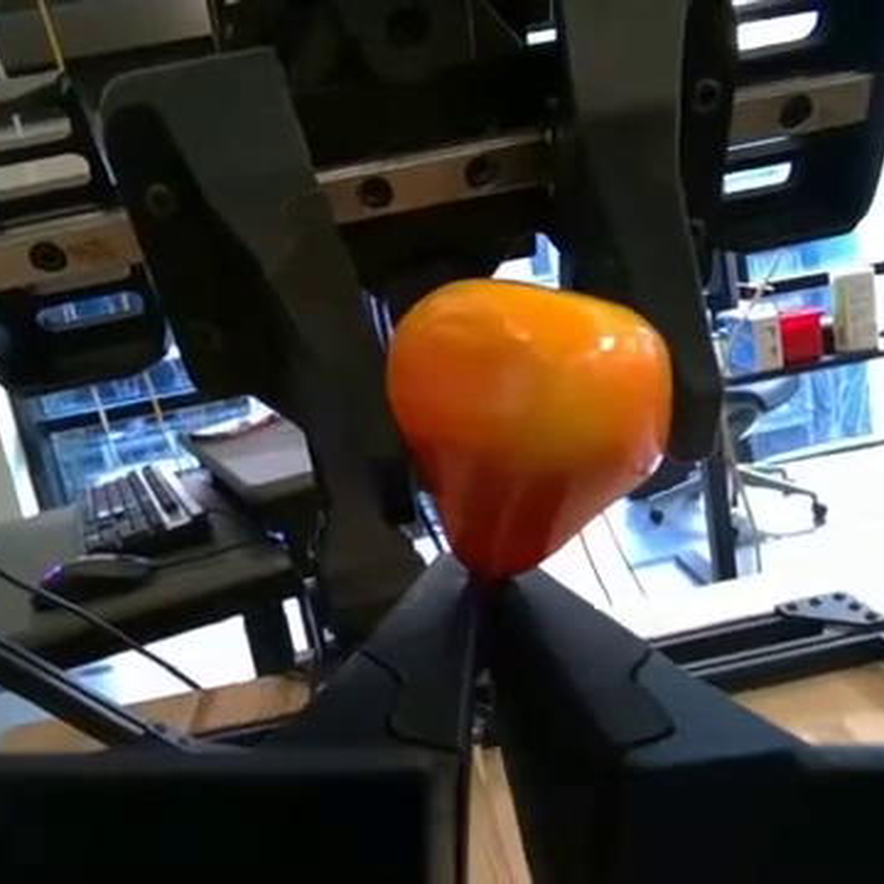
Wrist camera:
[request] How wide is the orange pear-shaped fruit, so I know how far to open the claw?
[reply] 1.1 inches
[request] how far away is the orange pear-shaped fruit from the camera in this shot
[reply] 3.1 inches
